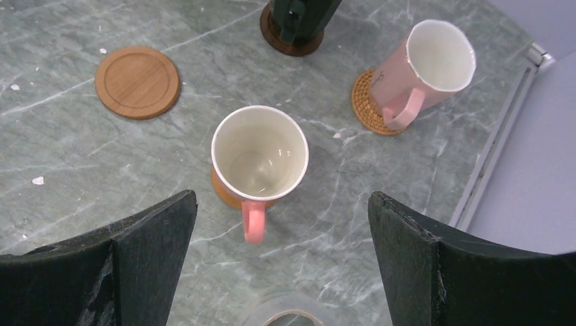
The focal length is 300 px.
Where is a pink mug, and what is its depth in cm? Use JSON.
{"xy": [430, 50], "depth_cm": 33.2}
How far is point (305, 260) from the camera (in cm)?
34.4
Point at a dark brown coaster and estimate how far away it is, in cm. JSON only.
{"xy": [136, 81], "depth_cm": 33.7}
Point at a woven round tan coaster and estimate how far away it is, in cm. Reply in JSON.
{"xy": [371, 119], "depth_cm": 39.8}
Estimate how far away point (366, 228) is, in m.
0.37
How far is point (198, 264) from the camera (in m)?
0.32
